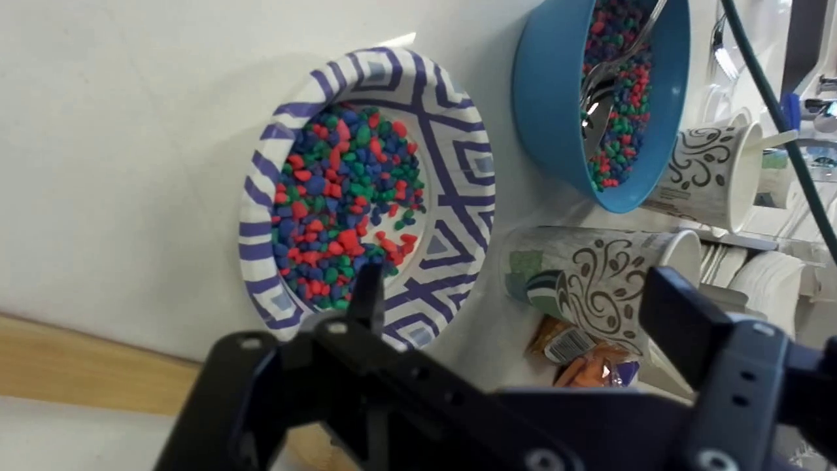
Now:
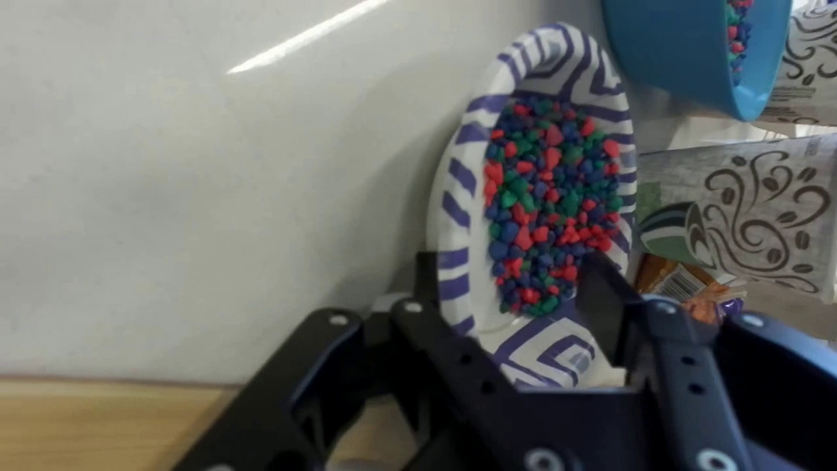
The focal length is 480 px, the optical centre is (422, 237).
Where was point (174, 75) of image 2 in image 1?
[146, 142]
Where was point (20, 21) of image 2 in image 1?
[54, 107]
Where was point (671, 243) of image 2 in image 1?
[547, 302]
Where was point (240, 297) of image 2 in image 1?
[168, 291]
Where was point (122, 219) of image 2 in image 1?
[95, 229]
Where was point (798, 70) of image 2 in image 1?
[678, 177]
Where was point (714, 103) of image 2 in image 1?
[586, 195]
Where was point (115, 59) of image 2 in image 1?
[108, 131]
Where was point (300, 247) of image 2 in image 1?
[220, 263]
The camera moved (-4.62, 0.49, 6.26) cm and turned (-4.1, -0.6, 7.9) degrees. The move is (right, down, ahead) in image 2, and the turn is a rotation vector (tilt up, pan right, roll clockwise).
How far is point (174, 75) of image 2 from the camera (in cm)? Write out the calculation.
Match in image 1: (146, 142)
Lens distortion: small
Without the rotation = (146, 142) rotated by (4.1, 0.6, -7.9) degrees = (136, 146)
Parallax in y = 146 - 75 = 71 px
Pixels from centre = 146 - 237 = -91 px
Depth = (focal length * move down - pixels from centre * move ahead) / parallax = (480 * 0.49 - (-91) * 6.26) / 71 = (235.2 - (-569.66)) / 71 = 804.86 / 71 = 11.3 cm
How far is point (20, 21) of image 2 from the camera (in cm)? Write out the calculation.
Match in image 1: (54, 107)
Lens distortion: small
Without the rotation = (54, 107) rotated by (4.1, 0.6, -7.9) degrees = (38, 123)
Parallax in y = 123 - 21 = 102 px
Pixels from centre = 123 - 237 = -114 px
Depth = (focal length * move down - pixels from centre * move ahead) / parallax = (480 * 0.49 - (-114) * 6.26) / 102 = (235.2 - (-713.64)) / 102 = 948.84 / 102 = 9.3 cm
